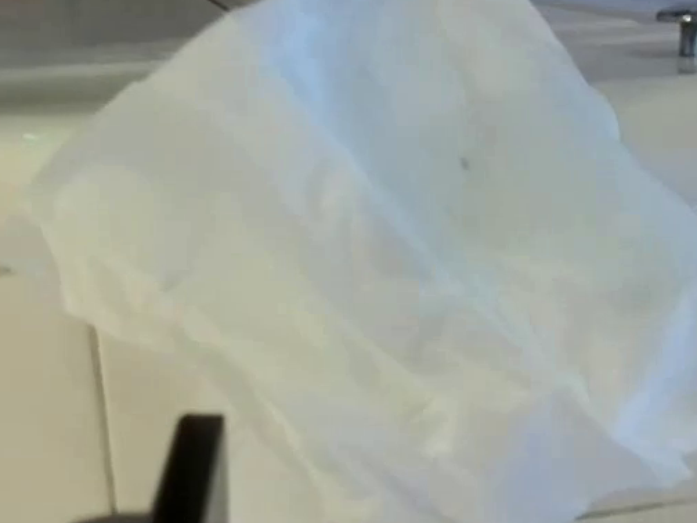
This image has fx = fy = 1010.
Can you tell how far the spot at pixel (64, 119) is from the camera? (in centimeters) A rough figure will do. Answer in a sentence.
From where the picture was taken, the spot at pixel (64, 119) is about 30 cm away.
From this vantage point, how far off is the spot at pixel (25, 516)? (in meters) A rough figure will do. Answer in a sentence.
The spot at pixel (25, 516) lies at roughly 0.32 m from the camera.
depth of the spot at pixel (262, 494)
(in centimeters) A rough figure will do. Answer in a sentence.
The estimated depth of the spot at pixel (262, 494) from the camera is 31 cm.
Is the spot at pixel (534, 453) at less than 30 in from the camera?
yes
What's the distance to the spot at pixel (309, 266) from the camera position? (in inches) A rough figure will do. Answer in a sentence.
Relative to the camera, the spot at pixel (309, 266) sits at a depth of 10 in.
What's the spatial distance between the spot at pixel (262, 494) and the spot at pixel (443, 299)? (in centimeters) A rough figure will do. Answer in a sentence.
Taking depth into account, the spot at pixel (262, 494) and the spot at pixel (443, 299) are 9 cm apart.
